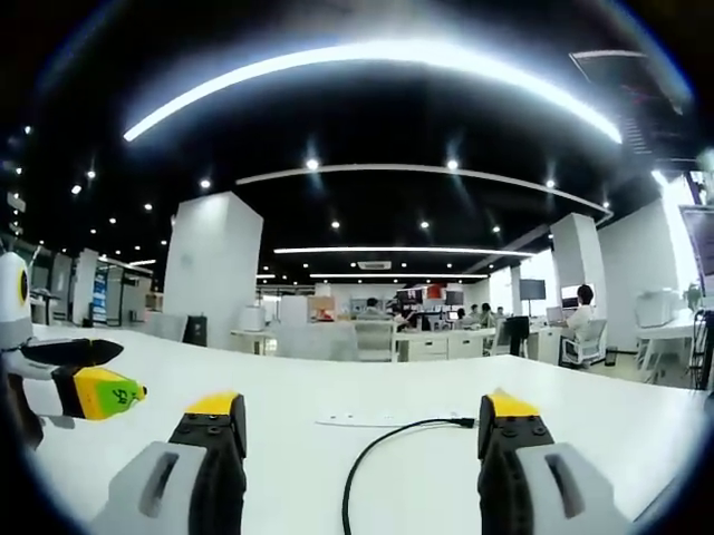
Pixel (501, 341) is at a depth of 2.128 m.
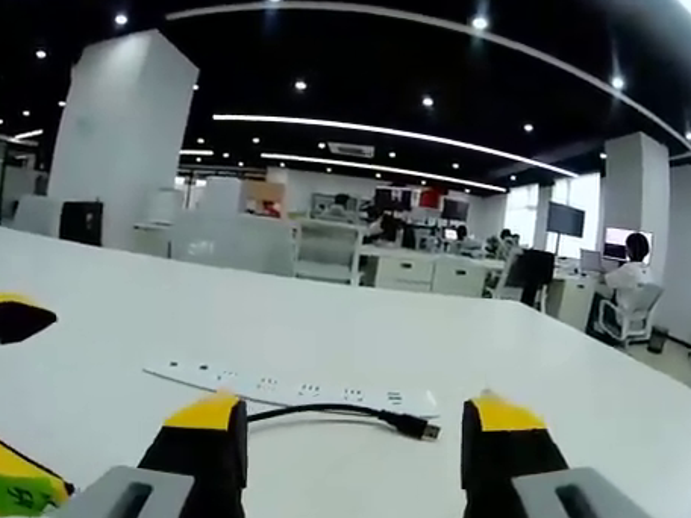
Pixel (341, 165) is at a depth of 5.317 m.
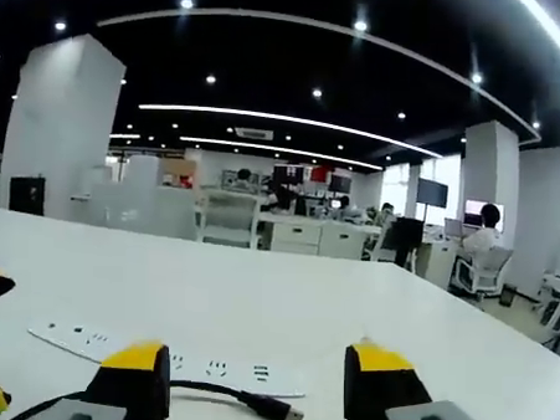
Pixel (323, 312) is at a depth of 0.415 m.
